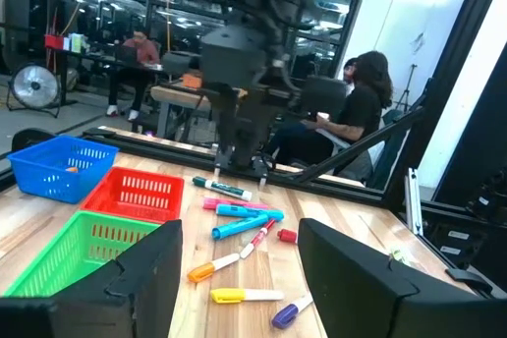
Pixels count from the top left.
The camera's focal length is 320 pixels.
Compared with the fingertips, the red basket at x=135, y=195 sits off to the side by 13.8 cm to the left.
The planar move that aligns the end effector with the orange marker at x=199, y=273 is 2.8 cm to the left and 17.6 cm down.
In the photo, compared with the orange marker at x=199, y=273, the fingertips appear higher.
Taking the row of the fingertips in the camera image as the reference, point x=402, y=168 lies above it.
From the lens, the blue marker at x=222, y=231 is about 46.6 cm away.
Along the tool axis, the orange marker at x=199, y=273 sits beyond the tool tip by 21.8 cm.
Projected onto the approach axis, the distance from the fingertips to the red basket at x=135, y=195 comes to 37.3 cm.
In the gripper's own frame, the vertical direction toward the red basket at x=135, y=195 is down.
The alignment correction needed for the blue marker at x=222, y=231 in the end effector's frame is 0.1 cm to the right and 17.4 cm down.
